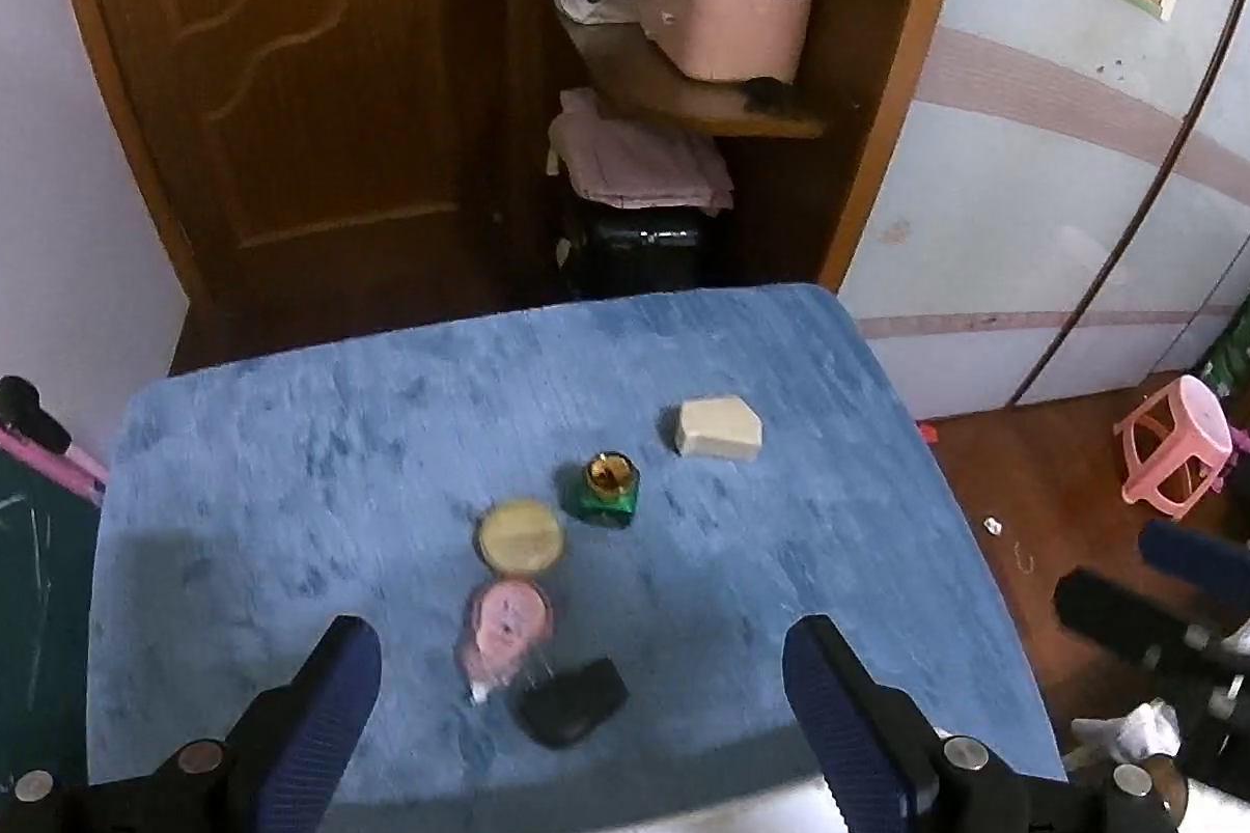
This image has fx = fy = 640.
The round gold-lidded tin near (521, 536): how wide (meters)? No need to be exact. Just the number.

0.06

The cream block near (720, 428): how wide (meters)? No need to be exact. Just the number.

0.04

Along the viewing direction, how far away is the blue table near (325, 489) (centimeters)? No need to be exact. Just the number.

42

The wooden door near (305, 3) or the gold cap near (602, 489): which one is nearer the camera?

gold cap

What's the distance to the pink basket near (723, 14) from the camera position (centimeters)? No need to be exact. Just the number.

64

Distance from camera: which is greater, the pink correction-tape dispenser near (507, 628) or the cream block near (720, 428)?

cream block

